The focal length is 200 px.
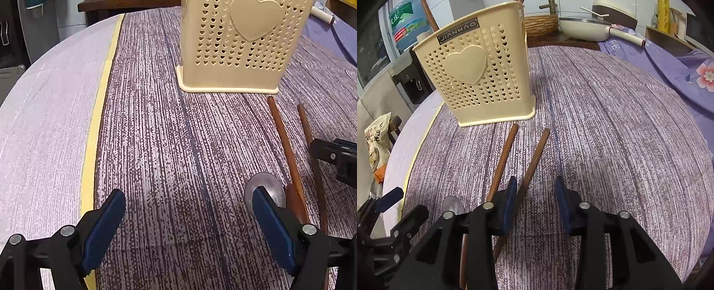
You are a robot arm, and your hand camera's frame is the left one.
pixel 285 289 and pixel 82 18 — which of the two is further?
pixel 82 18

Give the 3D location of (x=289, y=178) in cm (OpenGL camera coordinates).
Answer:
(9.8, -3.1, -16.0)

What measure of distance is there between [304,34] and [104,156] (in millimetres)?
800

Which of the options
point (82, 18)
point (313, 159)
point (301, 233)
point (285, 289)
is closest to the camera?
point (301, 233)

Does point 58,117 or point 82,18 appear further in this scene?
point 82,18

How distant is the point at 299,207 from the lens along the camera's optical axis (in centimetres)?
13.5

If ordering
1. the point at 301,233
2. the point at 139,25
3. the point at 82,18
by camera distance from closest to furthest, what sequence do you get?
the point at 301,233 < the point at 139,25 < the point at 82,18

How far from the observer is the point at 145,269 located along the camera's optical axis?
0.113 meters

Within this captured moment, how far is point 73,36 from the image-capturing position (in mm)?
327

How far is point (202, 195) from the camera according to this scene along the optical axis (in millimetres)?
148

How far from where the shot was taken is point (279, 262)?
0.066 m

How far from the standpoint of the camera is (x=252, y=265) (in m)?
0.115

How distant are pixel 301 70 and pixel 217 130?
0.767 ft

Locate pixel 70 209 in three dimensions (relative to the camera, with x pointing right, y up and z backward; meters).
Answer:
(-0.082, -0.050, -0.133)

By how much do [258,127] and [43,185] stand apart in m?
0.212

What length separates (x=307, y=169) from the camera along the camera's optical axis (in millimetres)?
166

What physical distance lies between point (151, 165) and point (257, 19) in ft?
0.550

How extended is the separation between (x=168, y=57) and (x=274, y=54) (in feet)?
0.491

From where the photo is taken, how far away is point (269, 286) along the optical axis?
0.341ft

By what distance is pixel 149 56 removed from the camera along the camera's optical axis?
27.7 centimetres

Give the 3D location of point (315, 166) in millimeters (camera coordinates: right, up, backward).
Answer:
(136, -23, -167)

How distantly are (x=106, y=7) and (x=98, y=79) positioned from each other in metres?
0.604

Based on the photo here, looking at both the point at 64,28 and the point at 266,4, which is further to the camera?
the point at 64,28
